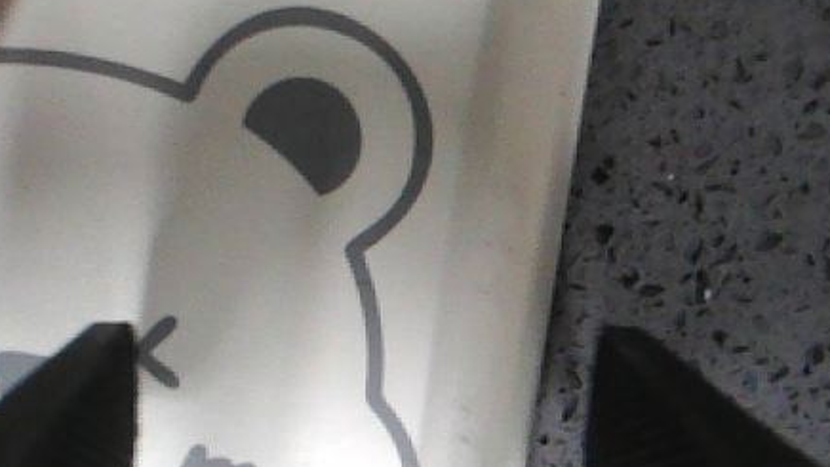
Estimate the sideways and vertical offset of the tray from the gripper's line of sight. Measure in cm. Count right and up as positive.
-2, +3

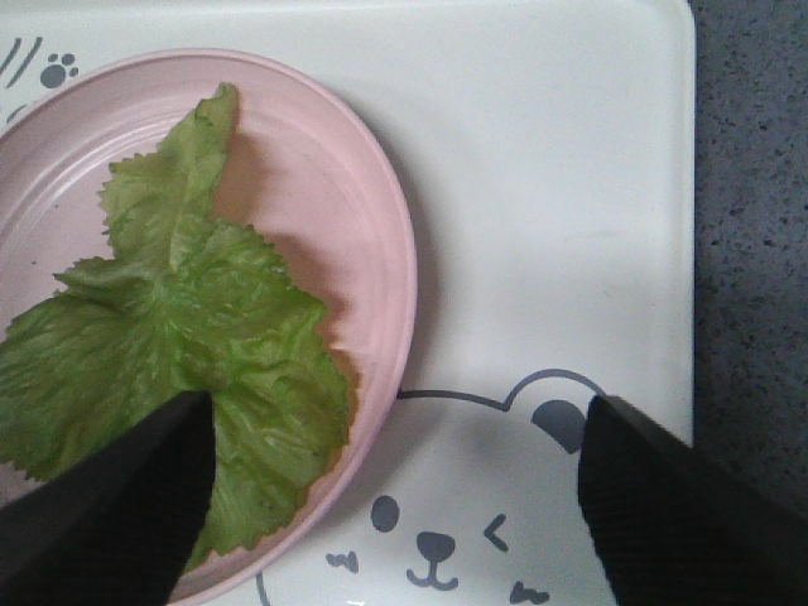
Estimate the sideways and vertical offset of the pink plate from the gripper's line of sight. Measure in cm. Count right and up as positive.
-3, +2

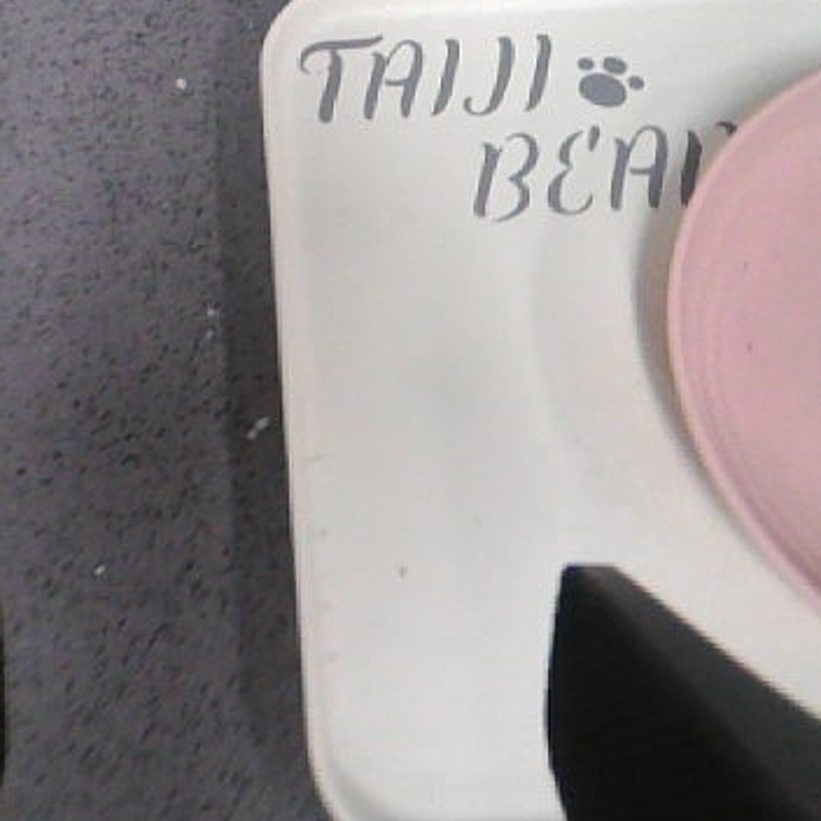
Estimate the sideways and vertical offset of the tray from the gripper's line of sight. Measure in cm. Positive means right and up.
+7, +1

